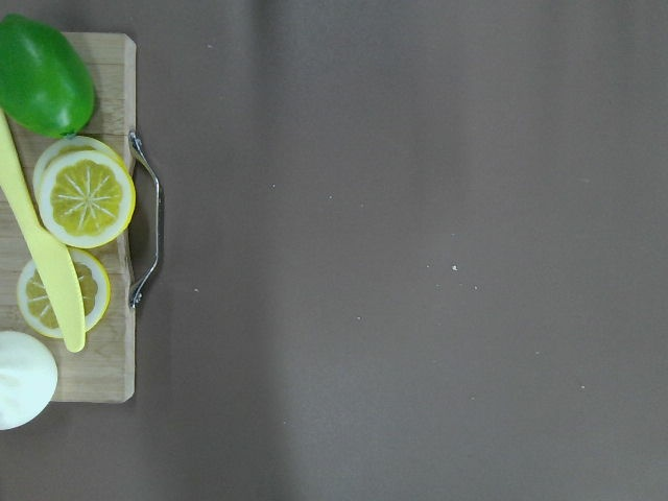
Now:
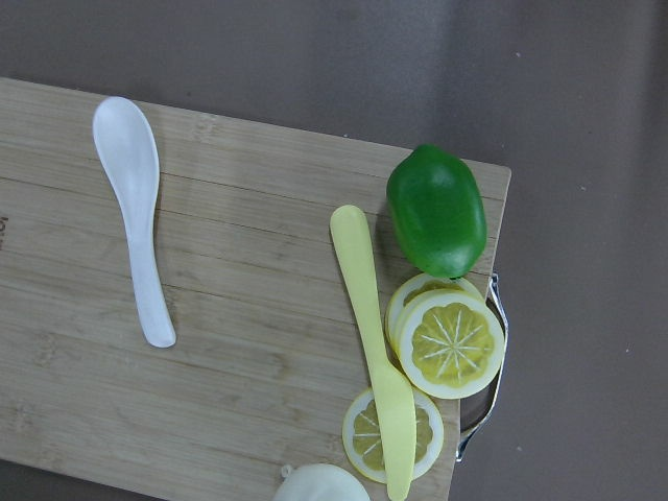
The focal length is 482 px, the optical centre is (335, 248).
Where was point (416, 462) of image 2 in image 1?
[87, 314]
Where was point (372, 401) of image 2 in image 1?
[35, 267]
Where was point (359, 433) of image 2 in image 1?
[32, 299]
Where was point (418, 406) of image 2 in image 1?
[78, 263]
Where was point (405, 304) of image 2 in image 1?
[44, 172]
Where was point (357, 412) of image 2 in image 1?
[26, 281]
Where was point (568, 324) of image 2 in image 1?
[217, 170]
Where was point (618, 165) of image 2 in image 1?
[236, 19]
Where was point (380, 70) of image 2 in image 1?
out of view
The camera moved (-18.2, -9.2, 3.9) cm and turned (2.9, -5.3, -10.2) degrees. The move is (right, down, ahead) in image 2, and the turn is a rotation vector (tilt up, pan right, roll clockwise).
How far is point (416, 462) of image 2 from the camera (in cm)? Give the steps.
Same point in image 1: (87, 314)
Lens distortion: small
Without the rotation = (87, 314) rotated by (-2.9, 5.3, 10.2) degrees = (130, 296)
Disparity in x = 130 - 416 = -286 px
Pixels from centre = 130 - 335 = -205 px
Depth = (focal length · move right - pixels from centre · move ahead) / disparity = (482 · (-18.2) - (-205) · 3.9) / (-286) = (-8772.4 - (-799.5)) / (-286) = -7972.9 / (-286) = 27.9 cm
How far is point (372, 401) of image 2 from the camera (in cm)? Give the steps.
Same point in image 1: (35, 267)
Lens distortion: small
Without the rotation = (35, 267) rotated by (-2.9, 5.3, 10.2) degrees = (93, 243)
Disparity in x = 93 - 372 = -279 px
Pixels from centre = 93 - 335 = -242 px
Depth = (focal length · move right - pixels from centre · move ahead) / disparity = (482 · (-18.2) - (-242) · 3.9) / (-279) = (-8772.4 - (-943.8)) / (-279) = -7828.6 / (-279) = 28.1 cm
